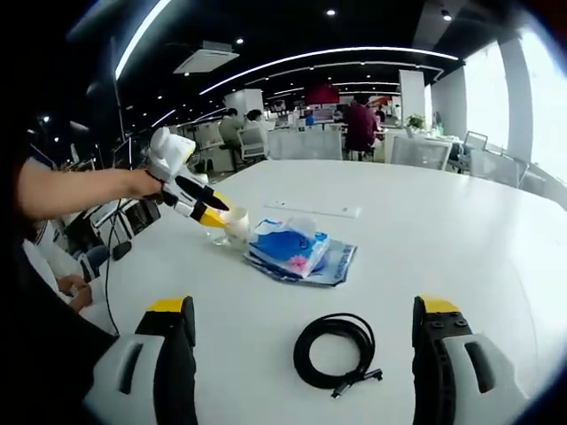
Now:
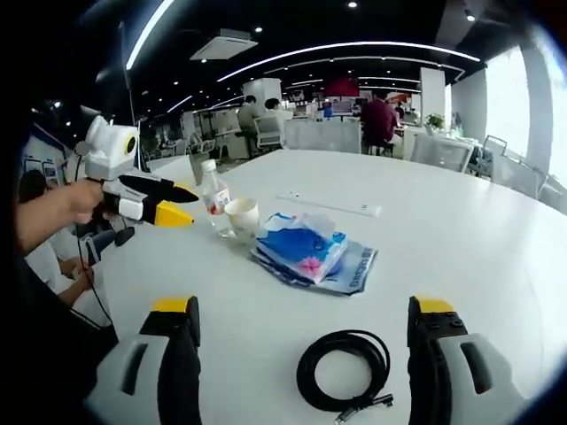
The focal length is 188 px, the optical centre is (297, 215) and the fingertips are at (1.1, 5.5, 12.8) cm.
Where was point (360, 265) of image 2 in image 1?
[341, 259]
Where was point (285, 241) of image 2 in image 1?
[274, 243]
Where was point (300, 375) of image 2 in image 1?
[297, 357]
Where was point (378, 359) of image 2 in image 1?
[364, 338]
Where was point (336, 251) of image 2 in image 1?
[319, 249]
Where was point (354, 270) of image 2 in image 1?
[337, 264]
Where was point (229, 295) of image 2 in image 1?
[227, 294]
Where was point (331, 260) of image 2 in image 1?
[316, 257]
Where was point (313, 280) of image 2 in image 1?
[301, 275]
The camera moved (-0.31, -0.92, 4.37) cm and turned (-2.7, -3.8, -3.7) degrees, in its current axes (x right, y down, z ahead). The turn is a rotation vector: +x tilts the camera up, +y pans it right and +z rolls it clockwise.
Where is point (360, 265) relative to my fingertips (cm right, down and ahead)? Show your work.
Match in image 1: (341, 259)
Lens distortion: too large to triangulate
Estimated depth ≈ 28.5 cm
Right of the camera ≈ 10.1 cm
Down from the camera ≈ 8.0 cm
Offset = (right, down, depth) - fingertips = (10.1, 8.0, 28.5) - (1.1, 5.5, 12.8) = (9.0, 2.5, 15.7) cm
Would the fingertips close on that exact spot? no
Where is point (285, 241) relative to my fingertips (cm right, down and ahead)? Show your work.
Match in image 1: (274, 243)
Lens distortion: small
Without the rotation = (274, 243) rotated by (2.7, 3.8, 3.7) degrees = (285, 233)
Shift in y = 233 - 241 = -8 px, too small to triangulate
Estimated depth ≈ 30.9 cm
Right of the camera = (x - centre x) * depth / focal length = (285 - 297) * 30.9 / 188 = -2.0 cm
Down from the camera = (y - centre y) * depth / focal length = (241 - 215) * 30.9 / 188 = 4.3 cm
Offset = (right, down, depth) - fingertips = (-2.0, 4.3, 30.9) - (1.1, 5.5, 12.8) = (-3.1, -1.2, 18.1) cm
Would the fingertips close on that exact spot? no
